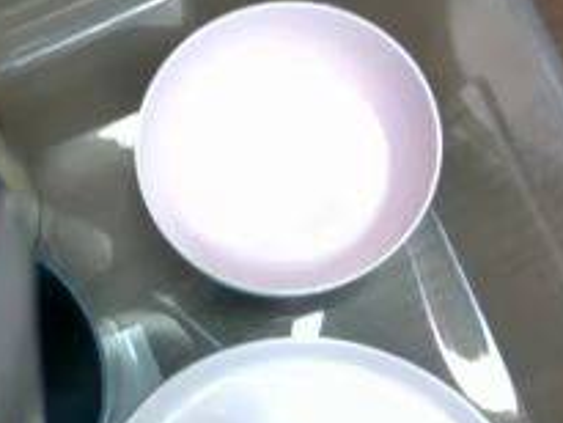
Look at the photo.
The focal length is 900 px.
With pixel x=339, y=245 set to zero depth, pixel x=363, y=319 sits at 5.7 centimeters.
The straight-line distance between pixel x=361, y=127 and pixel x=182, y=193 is 7.7 centimeters.
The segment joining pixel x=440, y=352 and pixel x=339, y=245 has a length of 8.8 centimeters.
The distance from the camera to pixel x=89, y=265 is 42.8 centimeters.
